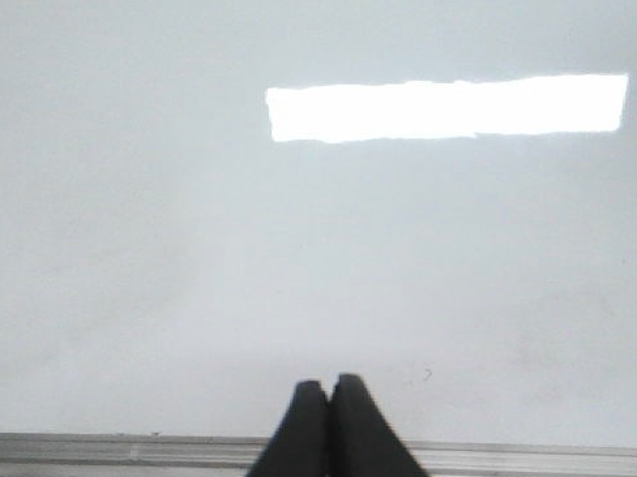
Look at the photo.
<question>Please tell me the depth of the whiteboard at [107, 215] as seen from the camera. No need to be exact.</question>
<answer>11 inches</answer>
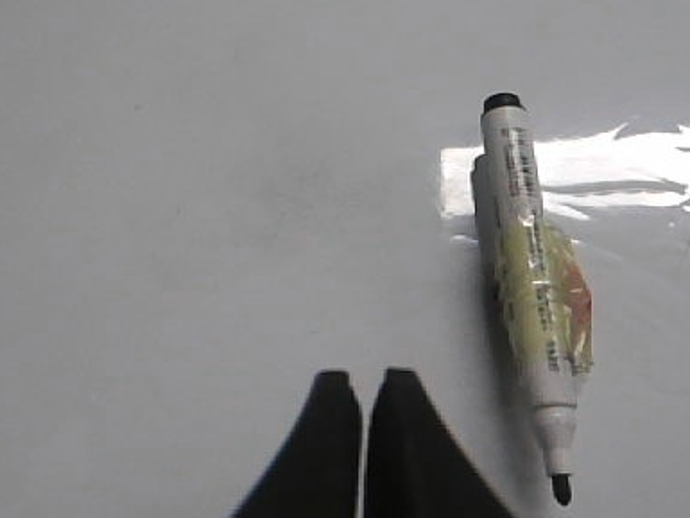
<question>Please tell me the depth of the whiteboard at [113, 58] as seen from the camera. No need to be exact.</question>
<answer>13 inches</answer>
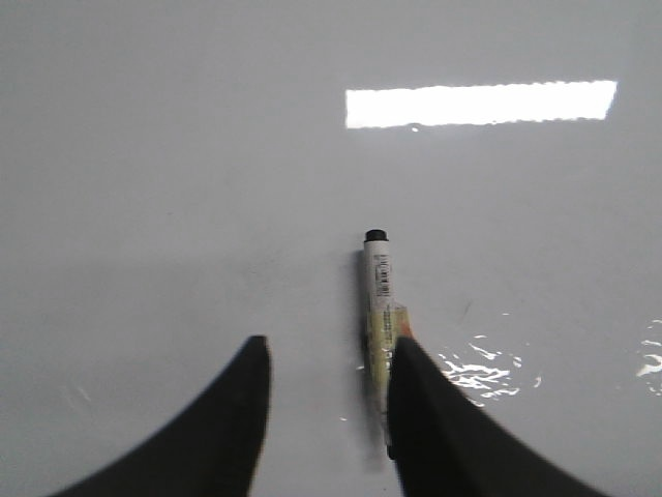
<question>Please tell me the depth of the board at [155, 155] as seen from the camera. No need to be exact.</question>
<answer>13 inches</answer>
